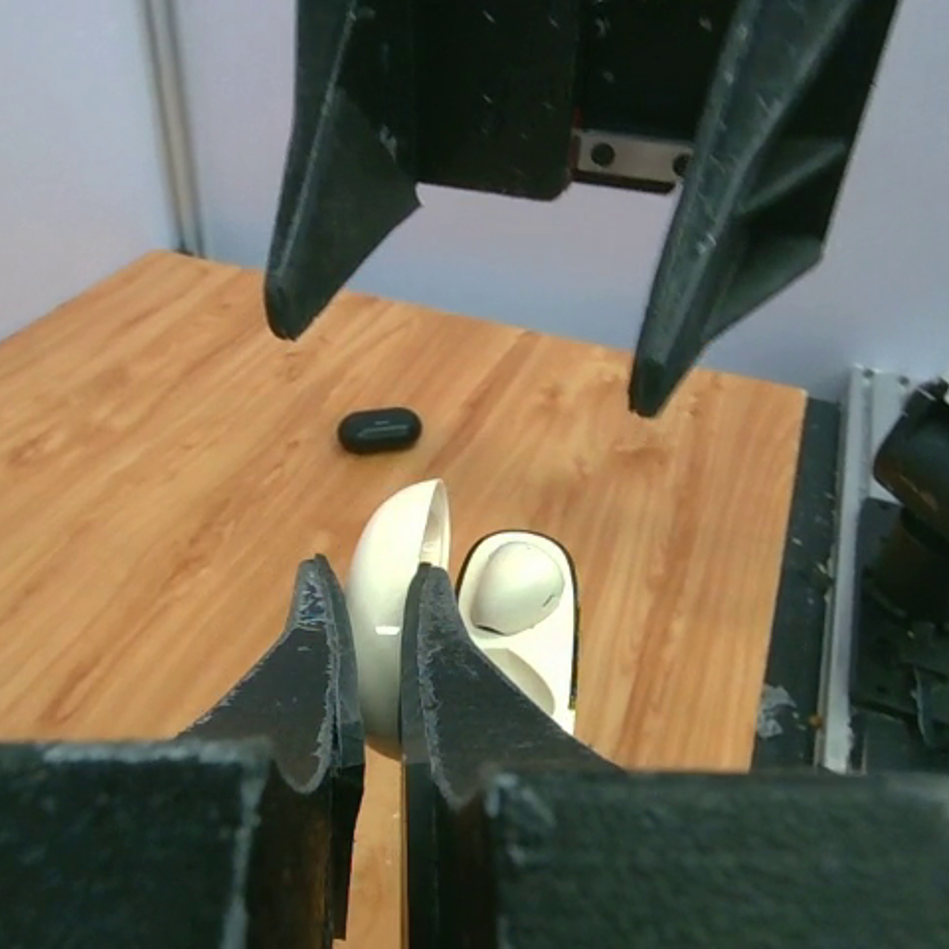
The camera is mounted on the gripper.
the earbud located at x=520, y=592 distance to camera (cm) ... 15.4
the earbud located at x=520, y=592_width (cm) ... 1.4
